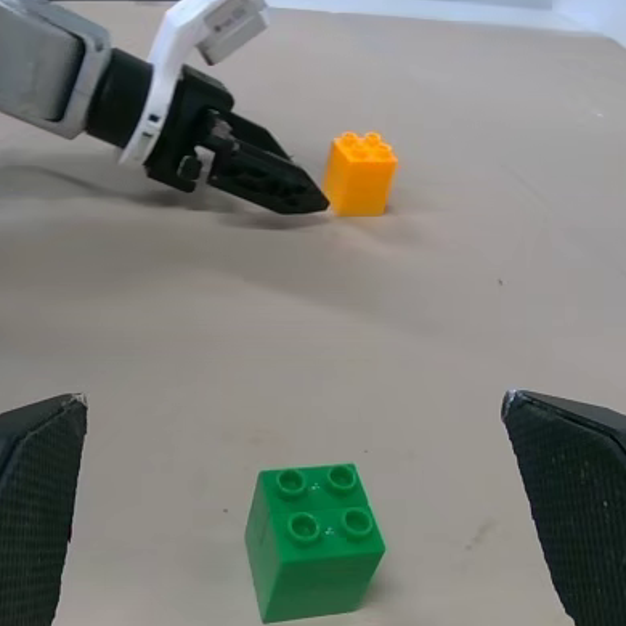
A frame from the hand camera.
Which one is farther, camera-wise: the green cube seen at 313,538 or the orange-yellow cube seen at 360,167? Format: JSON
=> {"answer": "orange-yellow cube"}
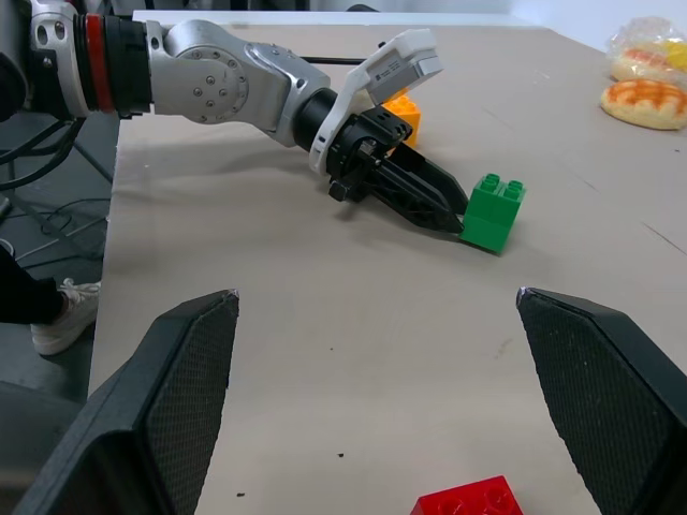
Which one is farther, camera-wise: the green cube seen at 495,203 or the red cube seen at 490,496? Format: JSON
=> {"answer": "green cube"}
